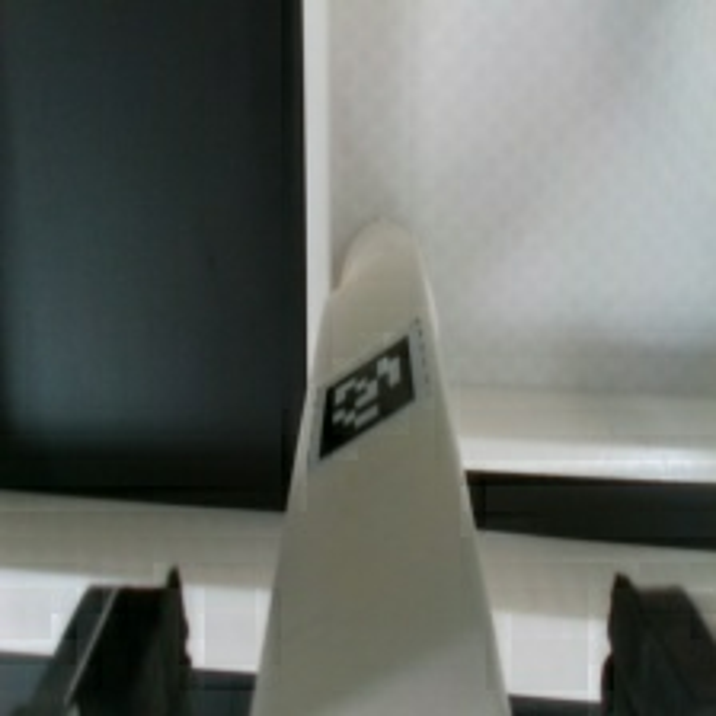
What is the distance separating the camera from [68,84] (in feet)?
0.57

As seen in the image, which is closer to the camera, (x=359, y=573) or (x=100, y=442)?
(x=359, y=573)

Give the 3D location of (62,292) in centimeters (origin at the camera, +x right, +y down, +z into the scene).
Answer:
(-11.3, -1.3, 19.0)

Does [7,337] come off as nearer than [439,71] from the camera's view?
No

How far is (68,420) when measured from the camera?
20.1 cm

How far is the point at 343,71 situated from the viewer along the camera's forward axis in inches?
6.76

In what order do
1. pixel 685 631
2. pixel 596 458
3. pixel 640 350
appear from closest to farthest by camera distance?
1. pixel 685 631
2. pixel 596 458
3. pixel 640 350

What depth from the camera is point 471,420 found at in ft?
0.58

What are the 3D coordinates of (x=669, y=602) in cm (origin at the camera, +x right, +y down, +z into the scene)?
(4.7, 2.2, 7.8)

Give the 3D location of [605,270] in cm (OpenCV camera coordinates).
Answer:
(8.8, -1.7, 18.5)

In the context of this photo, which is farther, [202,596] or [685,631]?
[202,596]

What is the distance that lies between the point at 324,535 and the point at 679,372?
6.59 inches

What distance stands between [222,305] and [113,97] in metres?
0.05

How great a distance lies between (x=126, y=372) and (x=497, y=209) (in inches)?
5.69

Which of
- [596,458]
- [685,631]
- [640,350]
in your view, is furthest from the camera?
[640,350]

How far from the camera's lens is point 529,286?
7.34 inches

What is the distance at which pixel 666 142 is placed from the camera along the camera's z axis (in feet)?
0.57

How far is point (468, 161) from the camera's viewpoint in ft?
0.58

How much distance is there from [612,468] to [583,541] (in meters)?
0.05

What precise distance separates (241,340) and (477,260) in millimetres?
91

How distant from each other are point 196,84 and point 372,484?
0.406ft

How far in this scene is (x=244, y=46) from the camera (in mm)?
171

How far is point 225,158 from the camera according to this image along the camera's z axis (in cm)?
17.9
